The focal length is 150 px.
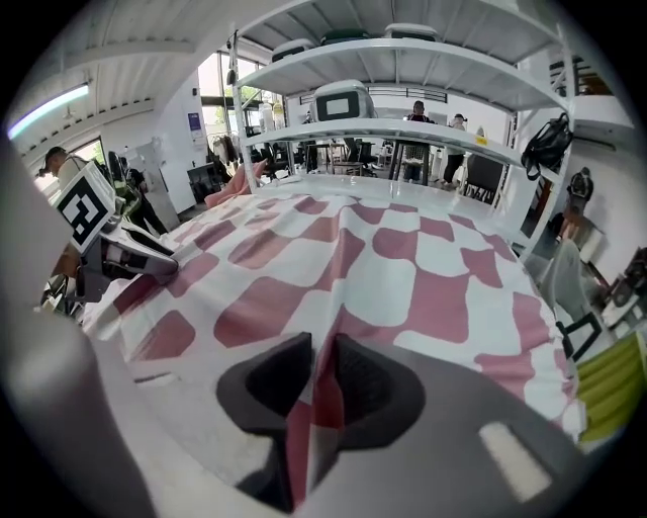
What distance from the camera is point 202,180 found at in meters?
2.813

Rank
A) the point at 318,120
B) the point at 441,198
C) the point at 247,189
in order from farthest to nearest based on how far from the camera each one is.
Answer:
1. the point at 247,189
2. the point at 441,198
3. the point at 318,120

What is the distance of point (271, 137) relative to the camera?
774 mm

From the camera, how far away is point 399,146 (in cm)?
130.7

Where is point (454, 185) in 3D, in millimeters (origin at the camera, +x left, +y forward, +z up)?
(-3428, 3052, 1925)

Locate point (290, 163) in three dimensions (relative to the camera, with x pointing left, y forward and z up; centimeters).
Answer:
(34.1, 140.7, 98.5)

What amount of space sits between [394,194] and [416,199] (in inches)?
5.11

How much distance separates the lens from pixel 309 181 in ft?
3.682

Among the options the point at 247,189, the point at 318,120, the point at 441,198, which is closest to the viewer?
the point at 318,120

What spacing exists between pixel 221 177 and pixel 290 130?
3850mm

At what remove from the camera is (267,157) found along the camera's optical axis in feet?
7.368

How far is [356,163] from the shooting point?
205.0 cm

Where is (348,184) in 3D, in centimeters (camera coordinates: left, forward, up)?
(-17.5, 102.0, 53.1)

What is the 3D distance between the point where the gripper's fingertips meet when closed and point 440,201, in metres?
1.076

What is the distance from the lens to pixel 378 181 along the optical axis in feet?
3.673

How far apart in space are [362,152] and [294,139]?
2205 mm

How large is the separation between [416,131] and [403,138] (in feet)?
1.958

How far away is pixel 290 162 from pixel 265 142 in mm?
569

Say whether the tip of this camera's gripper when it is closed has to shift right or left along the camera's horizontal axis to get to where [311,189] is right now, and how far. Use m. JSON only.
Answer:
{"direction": "left", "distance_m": 0.069}

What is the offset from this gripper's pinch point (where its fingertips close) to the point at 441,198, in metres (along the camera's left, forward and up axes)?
(-0.796, 0.732, 0.457)

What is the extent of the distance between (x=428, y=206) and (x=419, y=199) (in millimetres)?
107

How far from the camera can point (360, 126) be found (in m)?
0.585

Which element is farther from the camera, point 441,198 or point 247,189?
point 247,189

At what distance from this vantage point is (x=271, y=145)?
7.480 ft
